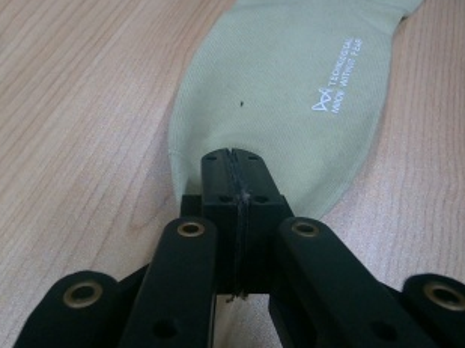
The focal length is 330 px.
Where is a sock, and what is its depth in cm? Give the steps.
Location: (283, 88)
Edge pixels: (197, 54), (378, 120)
Apparent size = sqrt((378 - 197)^2 + (120 - 54)^2) = 193 px
Physical size: about 7.6 cm
Depth = focal length * physical size / apparent size = 330 * 7.6 / 193 = 13.0 cm
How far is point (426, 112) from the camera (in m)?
0.132
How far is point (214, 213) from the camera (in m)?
0.076
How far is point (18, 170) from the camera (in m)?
0.120
